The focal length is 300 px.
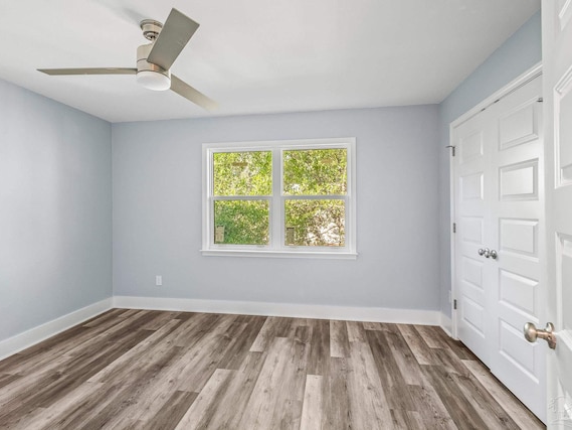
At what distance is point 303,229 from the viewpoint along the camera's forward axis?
377 centimetres

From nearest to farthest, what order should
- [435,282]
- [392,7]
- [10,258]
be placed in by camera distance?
[392,7] < [10,258] < [435,282]

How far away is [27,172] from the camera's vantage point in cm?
290

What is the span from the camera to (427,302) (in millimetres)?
3477

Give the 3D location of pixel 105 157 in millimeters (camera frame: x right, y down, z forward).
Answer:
(-2347, -742, 3887)

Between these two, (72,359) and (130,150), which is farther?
(130,150)

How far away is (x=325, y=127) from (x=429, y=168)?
1287 mm

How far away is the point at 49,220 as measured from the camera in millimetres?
3134

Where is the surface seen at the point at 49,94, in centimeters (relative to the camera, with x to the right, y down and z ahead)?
(-239, -122, 302)

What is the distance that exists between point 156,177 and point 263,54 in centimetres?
235

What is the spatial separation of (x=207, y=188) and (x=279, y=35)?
7.35 feet

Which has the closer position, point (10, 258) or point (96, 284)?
point (10, 258)

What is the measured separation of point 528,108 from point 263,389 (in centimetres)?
260

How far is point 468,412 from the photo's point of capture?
1.96m

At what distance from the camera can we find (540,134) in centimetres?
184

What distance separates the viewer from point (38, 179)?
3.01 m

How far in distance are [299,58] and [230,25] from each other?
2.10 ft

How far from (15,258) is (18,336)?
0.73 metres

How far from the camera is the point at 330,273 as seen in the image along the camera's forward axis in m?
3.63

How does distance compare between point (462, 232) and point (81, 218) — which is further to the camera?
point (81, 218)

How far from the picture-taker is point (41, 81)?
271 cm

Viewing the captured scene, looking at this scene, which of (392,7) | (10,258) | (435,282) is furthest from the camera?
(435,282)

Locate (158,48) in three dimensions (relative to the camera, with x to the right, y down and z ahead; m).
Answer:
(-0.68, -0.88, 1.60)
